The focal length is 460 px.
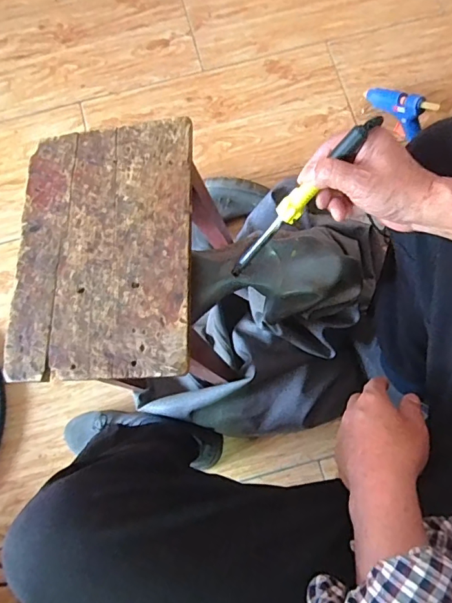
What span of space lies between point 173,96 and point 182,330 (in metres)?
0.700

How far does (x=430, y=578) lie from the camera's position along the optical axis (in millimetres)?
284

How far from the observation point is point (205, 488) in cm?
40.2

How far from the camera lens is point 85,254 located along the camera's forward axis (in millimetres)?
535

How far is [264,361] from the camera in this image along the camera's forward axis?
73.8 cm

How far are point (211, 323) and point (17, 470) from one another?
442 millimetres

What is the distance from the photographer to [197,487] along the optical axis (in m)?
0.400

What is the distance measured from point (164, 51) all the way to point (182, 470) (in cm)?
93.3

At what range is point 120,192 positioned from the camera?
54.9 cm

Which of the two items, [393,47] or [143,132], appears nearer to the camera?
[143,132]

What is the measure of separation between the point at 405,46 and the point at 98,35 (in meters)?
0.686

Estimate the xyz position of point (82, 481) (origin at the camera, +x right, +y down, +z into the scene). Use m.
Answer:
(-0.115, 0.145, 0.368)

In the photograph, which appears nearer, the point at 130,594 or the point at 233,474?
the point at 130,594

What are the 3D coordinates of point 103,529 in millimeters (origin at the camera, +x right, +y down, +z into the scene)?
(-92, 171, 342)

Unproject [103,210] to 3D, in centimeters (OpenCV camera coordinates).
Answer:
(-14.7, -10.9, 54.8)

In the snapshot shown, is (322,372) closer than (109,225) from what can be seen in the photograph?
No

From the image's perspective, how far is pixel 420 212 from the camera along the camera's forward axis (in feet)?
1.382

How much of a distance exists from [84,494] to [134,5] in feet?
3.546

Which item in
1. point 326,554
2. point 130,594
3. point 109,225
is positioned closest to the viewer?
point 130,594

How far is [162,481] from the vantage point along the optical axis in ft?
1.303

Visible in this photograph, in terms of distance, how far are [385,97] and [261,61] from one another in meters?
0.294

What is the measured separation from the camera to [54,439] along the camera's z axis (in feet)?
2.740

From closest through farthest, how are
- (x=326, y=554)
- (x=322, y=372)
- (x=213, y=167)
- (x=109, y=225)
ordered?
1. (x=326, y=554)
2. (x=109, y=225)
3. (x=322, y=372)
4. (x=213, y=167)
